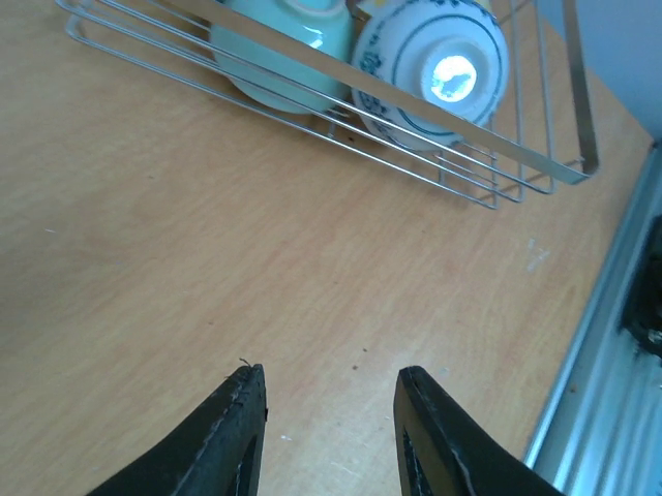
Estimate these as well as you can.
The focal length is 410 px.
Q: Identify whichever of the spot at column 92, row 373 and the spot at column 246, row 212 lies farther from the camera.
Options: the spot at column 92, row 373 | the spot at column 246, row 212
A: the spot at column 246, row 212
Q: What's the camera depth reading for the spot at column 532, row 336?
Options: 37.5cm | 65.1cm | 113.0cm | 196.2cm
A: 37.5cm
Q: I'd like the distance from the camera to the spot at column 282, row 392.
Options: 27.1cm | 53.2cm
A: 27.1cm
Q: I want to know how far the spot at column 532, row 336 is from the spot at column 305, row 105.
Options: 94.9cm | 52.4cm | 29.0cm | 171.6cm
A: 29.0cm
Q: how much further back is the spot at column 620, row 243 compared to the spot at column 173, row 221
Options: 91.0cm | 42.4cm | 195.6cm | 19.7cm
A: 19.7cm
